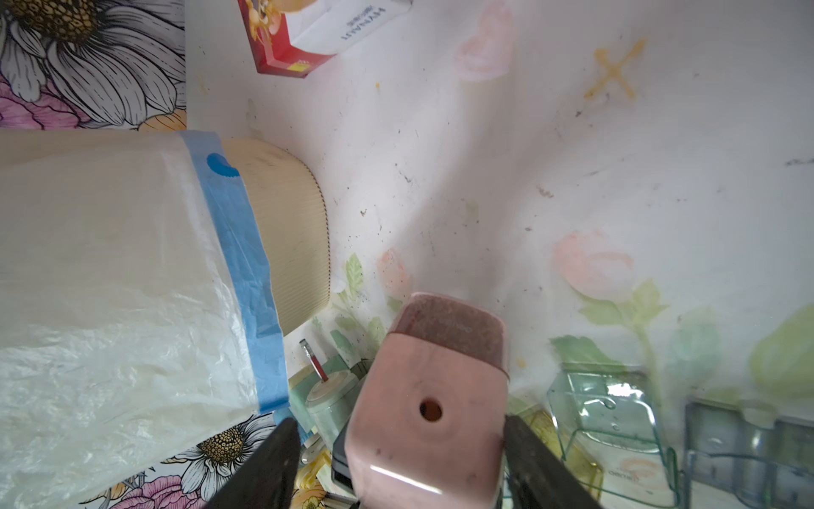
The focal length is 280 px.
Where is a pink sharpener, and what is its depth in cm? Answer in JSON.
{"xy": [425, 426], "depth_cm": 9.0}
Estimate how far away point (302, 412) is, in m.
0.35
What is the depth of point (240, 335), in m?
0.20
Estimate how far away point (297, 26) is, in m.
0.19
